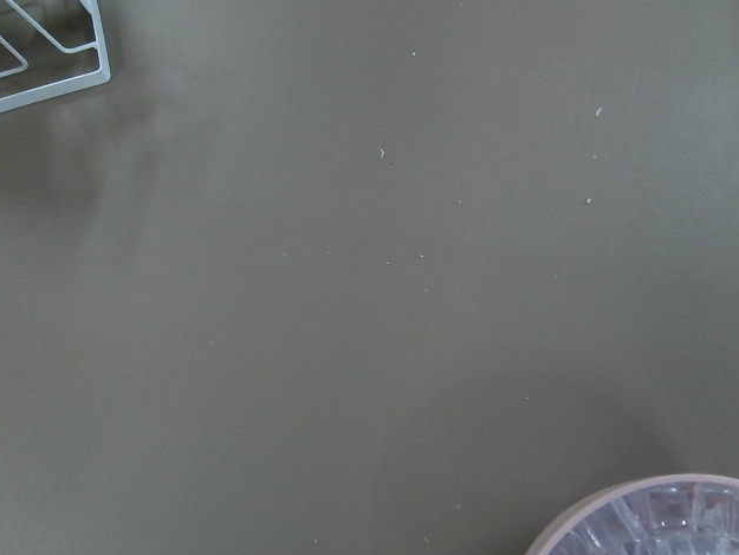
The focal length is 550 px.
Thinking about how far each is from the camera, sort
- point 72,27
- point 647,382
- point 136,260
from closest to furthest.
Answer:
1. point 647,382
2. point 136,260
3. point 72,27

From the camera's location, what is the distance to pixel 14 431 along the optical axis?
14.90 inches

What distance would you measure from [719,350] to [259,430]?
31.6 centimetres

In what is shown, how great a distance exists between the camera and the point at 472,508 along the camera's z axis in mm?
357

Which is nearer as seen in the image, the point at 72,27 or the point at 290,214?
the point at 290,214

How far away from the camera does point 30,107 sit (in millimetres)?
432

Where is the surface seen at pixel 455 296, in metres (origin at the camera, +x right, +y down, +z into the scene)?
(0.061, 0.013, 0.387)

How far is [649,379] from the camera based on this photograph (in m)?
0.370

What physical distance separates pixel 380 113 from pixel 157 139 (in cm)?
17.2

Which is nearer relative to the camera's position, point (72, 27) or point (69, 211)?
point (69, 211)

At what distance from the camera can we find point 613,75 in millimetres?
419

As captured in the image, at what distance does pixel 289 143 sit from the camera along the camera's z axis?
1.367 ft

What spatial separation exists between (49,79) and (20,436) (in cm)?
27.0

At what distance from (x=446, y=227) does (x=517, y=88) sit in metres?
0.124

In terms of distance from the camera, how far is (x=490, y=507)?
35.7 cm

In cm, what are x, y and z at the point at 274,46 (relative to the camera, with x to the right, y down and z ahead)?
(-7.5, -18.2, 43.5)

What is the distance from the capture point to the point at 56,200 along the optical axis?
41.4 cm

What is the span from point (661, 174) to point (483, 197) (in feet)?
0.429

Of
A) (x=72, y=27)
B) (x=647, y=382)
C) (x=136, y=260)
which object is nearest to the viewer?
(x=647, y=382)

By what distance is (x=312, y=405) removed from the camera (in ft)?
1.229

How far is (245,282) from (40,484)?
0.193 metres

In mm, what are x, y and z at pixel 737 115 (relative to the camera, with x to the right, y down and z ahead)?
(274, -121, 408)

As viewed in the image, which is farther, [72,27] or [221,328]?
[72,27]
